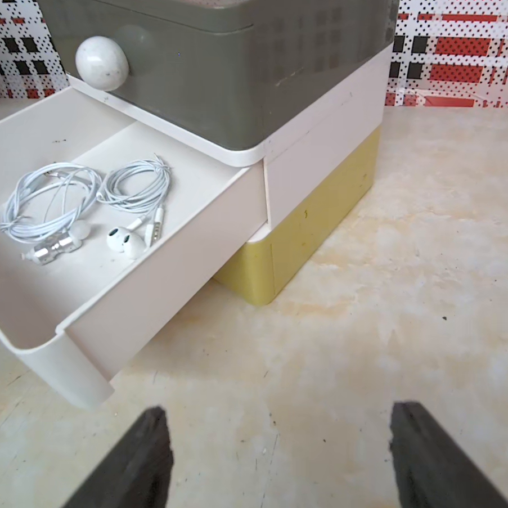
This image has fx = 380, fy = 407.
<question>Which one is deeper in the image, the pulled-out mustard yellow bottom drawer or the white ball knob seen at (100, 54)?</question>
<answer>the pulled-out mustard yellow bottom drawer</answer>
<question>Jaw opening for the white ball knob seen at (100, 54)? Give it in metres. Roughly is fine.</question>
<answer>0.03 metres</answer>
